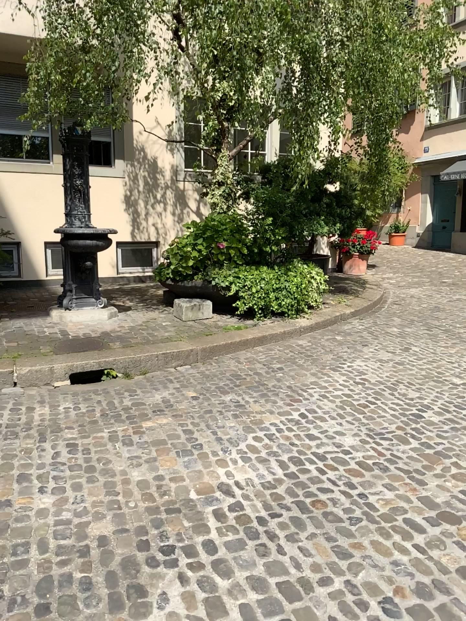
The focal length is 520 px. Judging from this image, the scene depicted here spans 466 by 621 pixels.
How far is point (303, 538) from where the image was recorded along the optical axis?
221 centimetres

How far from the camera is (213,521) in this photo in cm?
231

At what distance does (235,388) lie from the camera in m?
4.09

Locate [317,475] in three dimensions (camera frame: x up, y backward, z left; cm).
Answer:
(-88, -273, -44)

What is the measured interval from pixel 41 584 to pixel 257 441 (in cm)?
150

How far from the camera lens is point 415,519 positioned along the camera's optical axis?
236cm

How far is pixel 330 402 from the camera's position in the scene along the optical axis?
3781 millimetres

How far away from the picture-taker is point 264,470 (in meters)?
2.77

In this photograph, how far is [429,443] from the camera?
3.13 meters

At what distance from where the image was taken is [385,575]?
2002mm

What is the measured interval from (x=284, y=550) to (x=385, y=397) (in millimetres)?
2042

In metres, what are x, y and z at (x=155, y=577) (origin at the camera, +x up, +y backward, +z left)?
(-1.01, -1.96, 0.30)

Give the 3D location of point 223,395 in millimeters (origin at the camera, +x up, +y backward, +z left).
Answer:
(-655, -3912, 81)

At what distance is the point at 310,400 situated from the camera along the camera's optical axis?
3.83 m

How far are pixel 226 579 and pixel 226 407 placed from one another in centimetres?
173
